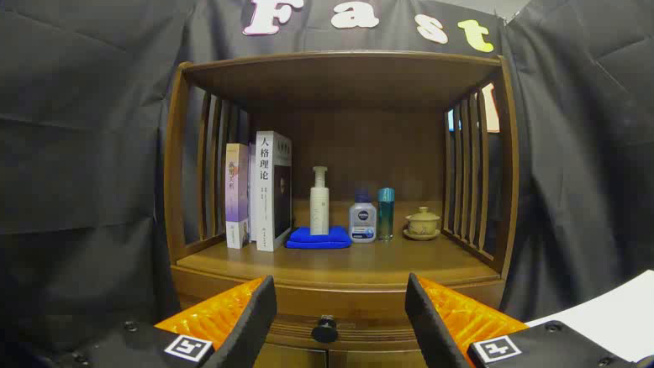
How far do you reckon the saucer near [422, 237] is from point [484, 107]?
35.7 centimeters
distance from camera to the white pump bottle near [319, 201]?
62.8 centimeters
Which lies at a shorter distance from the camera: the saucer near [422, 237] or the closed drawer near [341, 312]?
The closed drawer
